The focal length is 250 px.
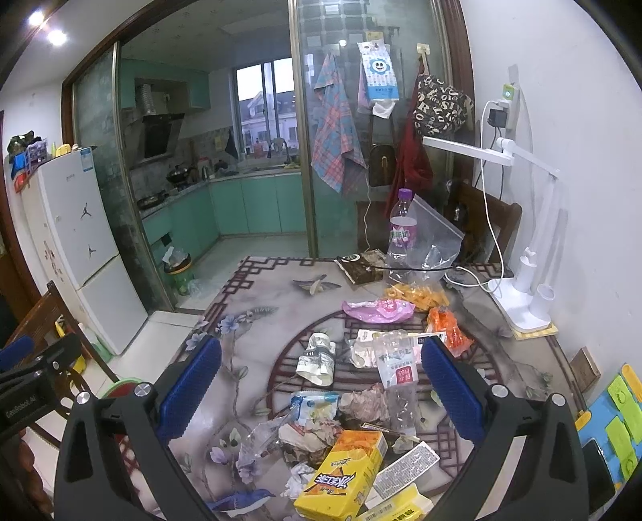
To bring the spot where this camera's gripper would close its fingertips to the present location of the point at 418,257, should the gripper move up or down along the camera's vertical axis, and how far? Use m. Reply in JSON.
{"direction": "up", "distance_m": 0.066}

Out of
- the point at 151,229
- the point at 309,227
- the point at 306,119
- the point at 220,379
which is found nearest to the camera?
the point at 220,379

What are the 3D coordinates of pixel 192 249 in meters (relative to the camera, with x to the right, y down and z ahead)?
(-1.373, -0.215, 2.370)

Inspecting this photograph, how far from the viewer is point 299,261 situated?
0.776m

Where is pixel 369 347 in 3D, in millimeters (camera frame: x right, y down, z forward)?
(84, 135, 410)

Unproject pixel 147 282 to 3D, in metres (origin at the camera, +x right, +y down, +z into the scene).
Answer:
(-1.438, 0.102, 1.659)

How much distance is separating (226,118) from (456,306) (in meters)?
3.388

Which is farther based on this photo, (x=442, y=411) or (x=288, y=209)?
(x=288, y=209)

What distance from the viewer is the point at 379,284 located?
2.105 feet

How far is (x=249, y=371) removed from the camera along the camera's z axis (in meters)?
0.427

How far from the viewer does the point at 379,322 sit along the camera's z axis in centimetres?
50.4

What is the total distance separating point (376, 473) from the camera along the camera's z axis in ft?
0.682

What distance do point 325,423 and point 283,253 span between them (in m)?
2.229

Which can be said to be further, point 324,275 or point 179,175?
point 179,175

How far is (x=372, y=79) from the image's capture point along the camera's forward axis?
74.7 centimetres

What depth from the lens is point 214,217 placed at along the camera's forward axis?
2.798 meters

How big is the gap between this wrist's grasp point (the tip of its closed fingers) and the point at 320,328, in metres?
0.402

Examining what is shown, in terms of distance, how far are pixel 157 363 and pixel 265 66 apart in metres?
3.442

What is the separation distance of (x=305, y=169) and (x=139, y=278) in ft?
5.361

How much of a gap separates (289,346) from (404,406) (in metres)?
0.259

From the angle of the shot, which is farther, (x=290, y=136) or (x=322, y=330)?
(x=290, y=136)

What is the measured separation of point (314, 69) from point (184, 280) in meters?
1.859

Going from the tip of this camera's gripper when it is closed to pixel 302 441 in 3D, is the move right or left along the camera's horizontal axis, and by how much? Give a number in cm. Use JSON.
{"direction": "left", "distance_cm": 2.5}

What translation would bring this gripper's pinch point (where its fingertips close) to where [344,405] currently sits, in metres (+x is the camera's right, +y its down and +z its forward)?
(0.030, 0.151, 0.173)

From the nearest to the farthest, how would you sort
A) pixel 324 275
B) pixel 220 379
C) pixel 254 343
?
1. pixel 220 379
2. pixel 254 343
3. pixel 324 275

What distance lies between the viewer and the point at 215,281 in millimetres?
2088

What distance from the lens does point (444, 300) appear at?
0.521m
